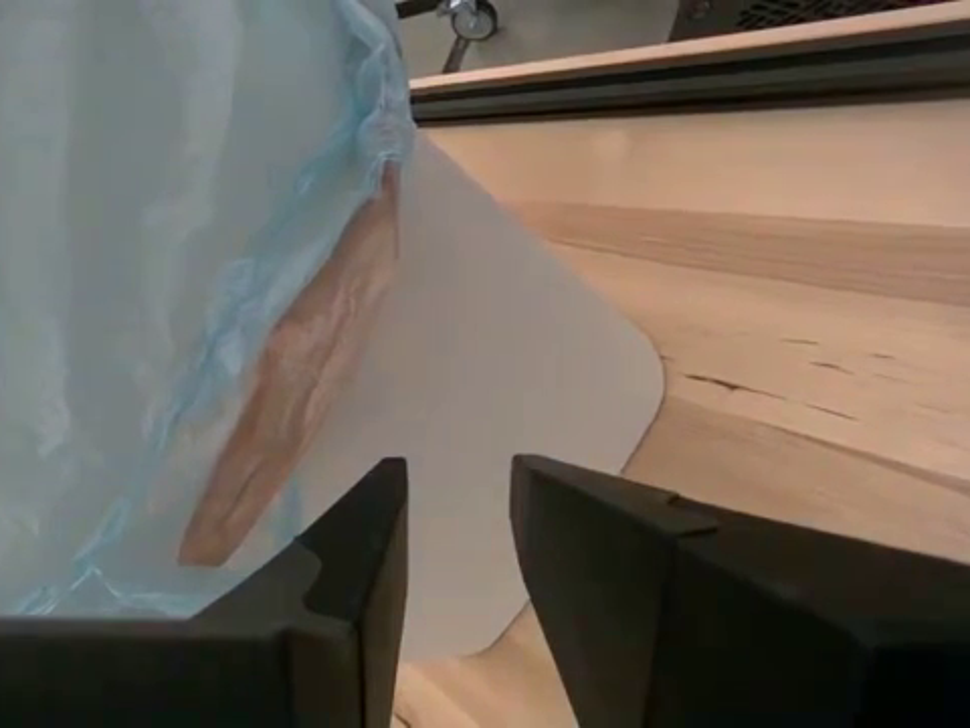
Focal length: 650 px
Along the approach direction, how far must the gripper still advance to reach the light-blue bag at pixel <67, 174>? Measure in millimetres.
roughly 31 millimetres
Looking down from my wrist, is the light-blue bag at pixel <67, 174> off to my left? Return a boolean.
true
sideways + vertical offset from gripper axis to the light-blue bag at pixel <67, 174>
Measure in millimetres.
72 millimetres to the left, 47 millimetres up
